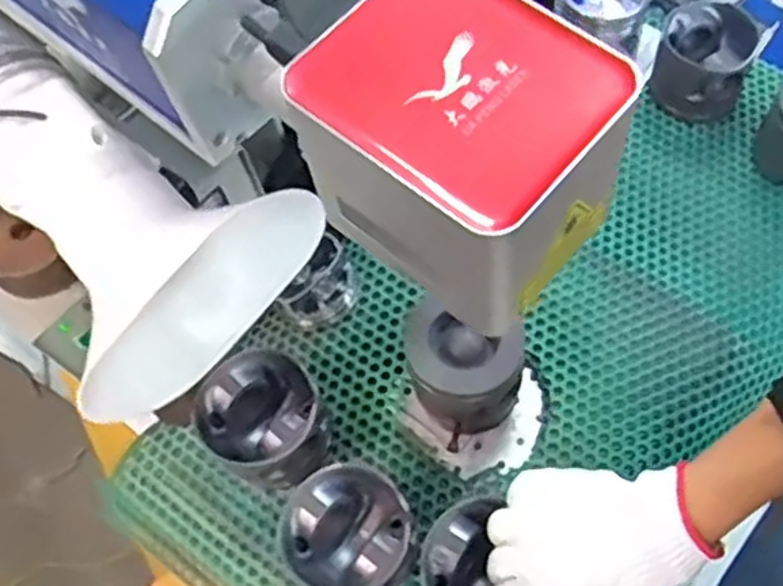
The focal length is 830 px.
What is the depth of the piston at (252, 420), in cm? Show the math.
Opposite edges: (266, 349), (266, 490)
Actual span ≈ 10.8 cm
Span in pixels = 490 − 349 = 141 px
Depth = focal length × actual span / span in pixels = 830 × 10.8 / 141 = 63.6 cm
